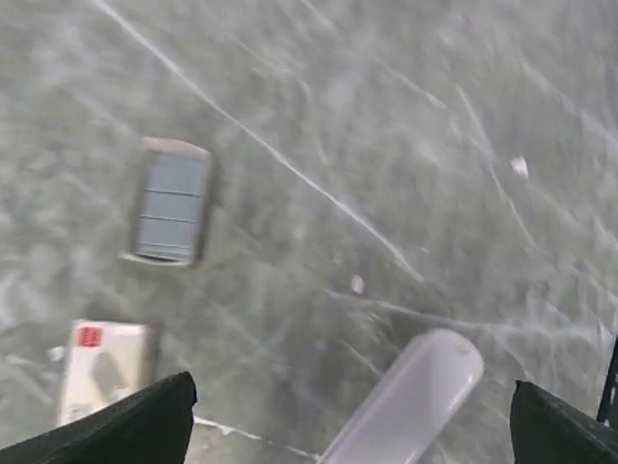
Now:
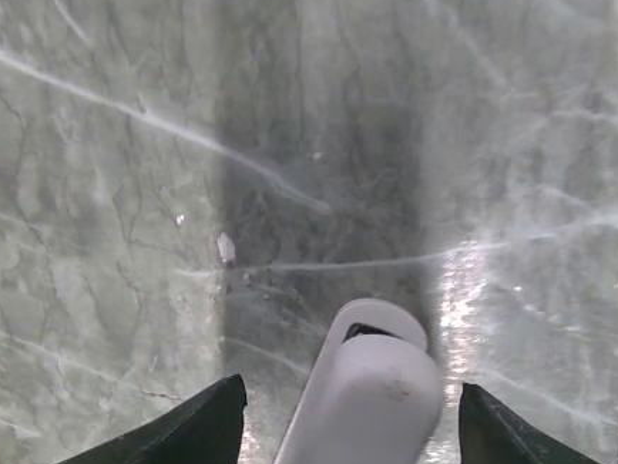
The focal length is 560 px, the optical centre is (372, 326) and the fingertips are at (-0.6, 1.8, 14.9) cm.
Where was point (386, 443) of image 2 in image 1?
[447, 384]
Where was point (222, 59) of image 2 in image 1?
[389, 189]
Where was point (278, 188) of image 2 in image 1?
[398, 261]
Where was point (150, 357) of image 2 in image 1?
[285, 337]
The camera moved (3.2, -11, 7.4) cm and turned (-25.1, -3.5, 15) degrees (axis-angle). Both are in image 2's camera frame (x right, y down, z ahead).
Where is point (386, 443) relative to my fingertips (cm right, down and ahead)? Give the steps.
Same point in image 1: (447, 384)
Lens distortion: small
Without the rotation = (447, 384) rotated by (25.1, 3.5, -15) degrees = (467, 105)
Parallax in y = 105 − 443 = -338 px
Pixels from centre = 105 − 326 = -221 px
Depth = (focal length × move down − pixels from centre × move ahead) / parallax = (560 × (-11) − (-221) × 7.4) / (-338) = (-6160 − (-1635.4)) / (-338) = -4524.6 / (-338) = 13.4 cm
Right of the camera = (x − centre x) × depth / focal length = (386 − 372) × 13.4 / 560 = 0.3 cm
Down from the camera = (y − centre y) × depth / focal length = (443 − 326) × 13.4 / 560 = 2.8 cm
From the fingertips = (right, down, depth) − fingertips = (0.3, 2.8, 13.4) − (-0.6, 1.8, 14.9) = (0.9, 1.0, -1.5) cm
Would the fingertips close on that exact spot? yes
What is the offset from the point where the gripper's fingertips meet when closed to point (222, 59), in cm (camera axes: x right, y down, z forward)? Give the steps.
Same point in image 1: (389, 189)
Lens distortion: small
Without the rotation = (389, 189) rotated by (25.1, 3.5, -15) degrees = (349, -127)
Parallax in y = -127 − 59 = -186 px
Pixels from centre = -127 − 326 = -453 px
Depth = (focal length × move down − pixels from centre × move ahead) / parallax = (560 × (-11) − (-453) × 7.4) / (-186) = (-6160 − (-3352.2)) / (-186) = -2807.8 / (-186) = 15.1 cm
Right of the camera = (x − centre x) × depth / focal length = (222 − 372) × 15.1 / 560 = -4.0 cm
Down from the camera = (y − centre y) × depth / focal length = (59 − 326) × 15.1 / 560 = -7.2 cm
From the fingertips = (right, down, depth) − fingertips = (-4.0, -7.2, 15.1) − (-0.6, 1.8, 14.9) = (-3.4, -9.0, 0.2) cm
Would the fingertips close on that exact spot? no
